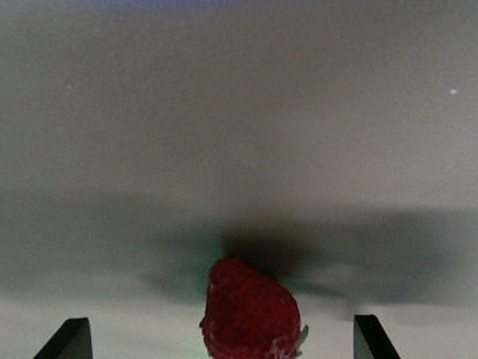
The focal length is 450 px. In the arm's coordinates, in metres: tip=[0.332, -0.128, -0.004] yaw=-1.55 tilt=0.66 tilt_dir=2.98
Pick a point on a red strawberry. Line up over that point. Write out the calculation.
Red strawberry: pixel (251, 326)
Where the gripper would land: (225, 314)
Offset right in the image ≈ 0.013 m
Offset up in the image ≈ 0.033 m, after correcting for the viewing angle (in raw pixels, the point is below the landing spot)
Image right, in the arm's axes = (cos(yaw), sin(yaw)) = (cos(-1.55), sin(-1.55)) = (0.021, -1.000)
Image up, in the arm's axes = (-sin(yaw), cos(yaw)) = (1.000, 0.021)
Move = offset right × image right + offset up × image up = 0.013 × (0.021, -1.000) + 0.033 × (1.000, 0.021) = (0.033, -0.012) m
Goal = tip + move = (0.332, -0.128) + (0.033, -0.012) = (0.365, -0.140) m
Distance to move = √(0.033² + (-0.012)²) = 0.035 m
Lined up already (within 0.02 m)? 0.035 ≥ 0.02, so no
